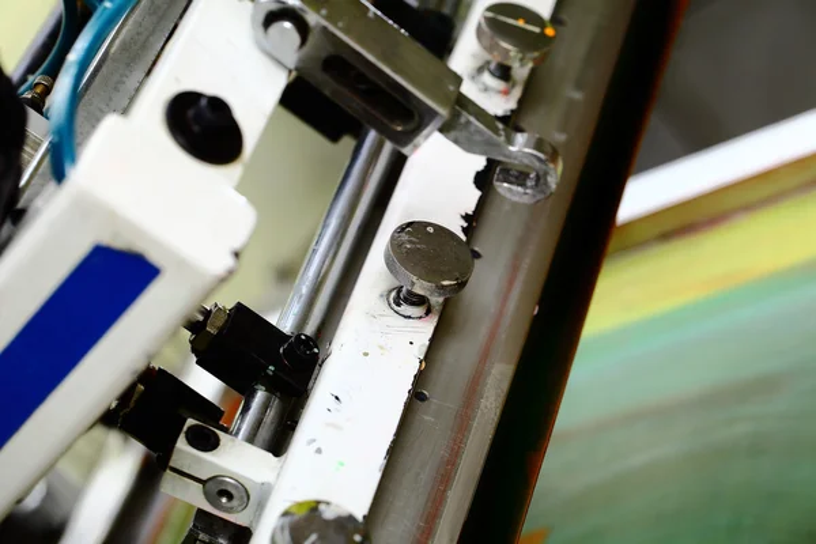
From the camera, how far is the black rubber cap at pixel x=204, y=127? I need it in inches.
12 inches

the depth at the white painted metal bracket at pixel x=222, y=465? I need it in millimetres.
364 millimetres

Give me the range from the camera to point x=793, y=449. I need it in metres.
0.54 metres

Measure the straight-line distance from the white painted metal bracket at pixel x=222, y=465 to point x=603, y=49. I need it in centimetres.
27 centimetres

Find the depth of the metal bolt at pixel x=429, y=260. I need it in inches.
15 inches

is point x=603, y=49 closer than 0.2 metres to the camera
no

